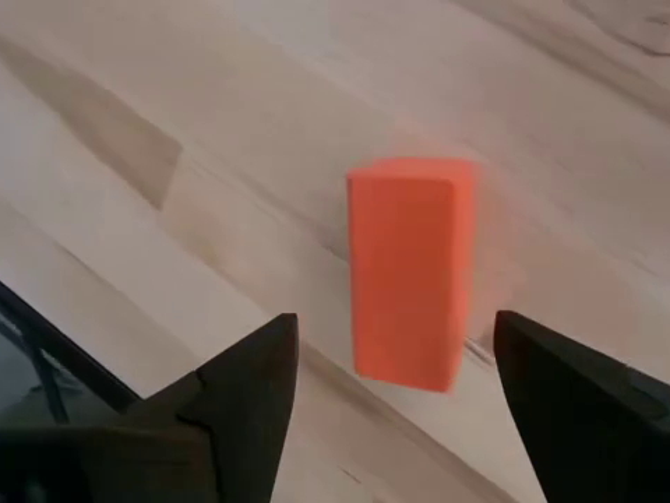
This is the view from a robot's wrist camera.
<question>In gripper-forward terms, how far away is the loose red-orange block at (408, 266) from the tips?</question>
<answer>1.2 centimeters</answer>
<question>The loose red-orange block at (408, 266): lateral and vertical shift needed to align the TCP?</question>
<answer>0.2 centimeters to the right, 1.1 centimeters up</answer>
